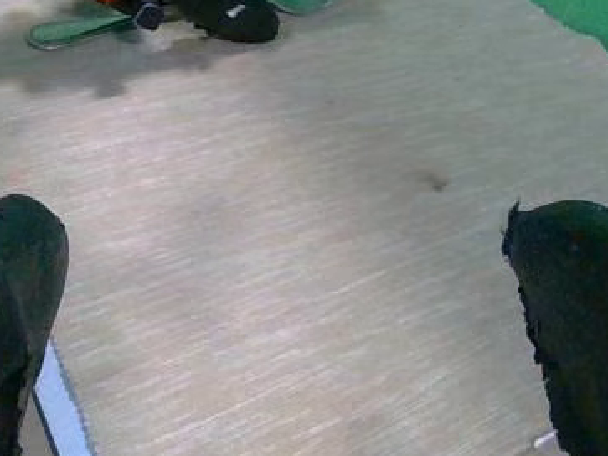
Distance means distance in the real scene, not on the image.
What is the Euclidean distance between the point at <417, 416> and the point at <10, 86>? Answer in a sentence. The distance is about 0.214 m.
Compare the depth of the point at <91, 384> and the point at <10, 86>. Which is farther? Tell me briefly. Probably the point at <10, 86>.
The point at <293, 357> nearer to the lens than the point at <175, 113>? Yes.
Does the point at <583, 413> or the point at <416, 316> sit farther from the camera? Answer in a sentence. The point at <416, 316> is the farther one.
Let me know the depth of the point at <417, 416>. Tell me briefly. Roughly 0.225 m from the viewpoint.
